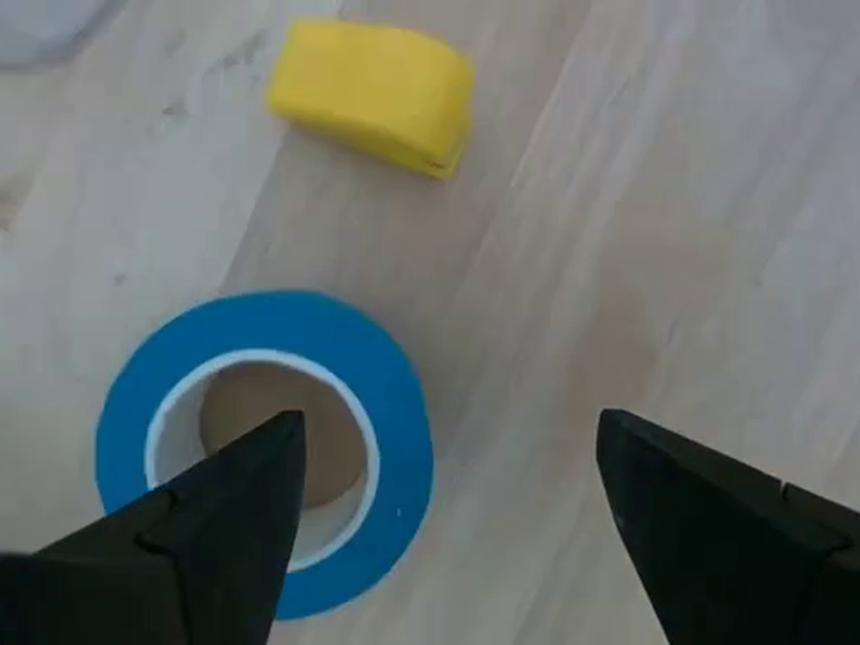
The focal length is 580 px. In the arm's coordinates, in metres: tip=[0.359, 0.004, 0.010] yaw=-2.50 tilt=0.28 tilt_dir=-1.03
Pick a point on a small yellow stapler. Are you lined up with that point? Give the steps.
Small yellow stapler: pixel (368, 95)
Where the gripper would land: (440, 412)
Gap right in the image ≈ -0.014 m
Gap up in the image ≈ 0.058 m
Image right, in the arm's axes = (cos(yaw), sin(yaw)) = (cos(-2.50), sin(-2.50)) = (-0.801, -0.598)
Image up, in the arm's axes = (-sin(yaw), cos(yaw)) = (0.598, -0.801)
Move = gap right * image right + gap up * image up = -0.014 * (-0.801, -0.598) + 0.058 * (0.598, -0.801) = (0.046, -0.038) m
Goal = tip + move = (0.359, 0.004) + (0.046, -0.038) = (0.405, -0.034) m
Distance to move = sqrt(0.046^2 + (-0.038)^2) = 0.060 m
Lined up (within 0.02 m)? 0.060 >= 0.02, so no
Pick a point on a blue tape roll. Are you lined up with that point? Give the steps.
Blue tape roll: pixel (402, 450)
Where the gripper would land: (440, 412)
Gap right in the image ≈ -0.009 m
Gap up in the image ≈ -0.001 m
Image right, in the arm's axes = (cos(yaw), sin(yaw)) = (cos(-2.50), sin(-2.50)) = (-0.801, -0.598)
Image up, in the arm's axes = (-sin(yaw), cos(yaw)) = (0.598, -0.801)
Move = gap right * image right + gap up * image up = -0.009 * (-0.801, -0.598) + (-0.001) * (0.598, -0.801) = (0.007, 0.006) m
Goal = tip + move = (0.359, 0.004) + (0.007, 0.006) = (0.366, 0.010) m
Distance to move = sqrt(0.007^2 + 0.006^2) = 0.009 m
Lined up (within 0.02 m)? 0.009 < 0.02, so yes
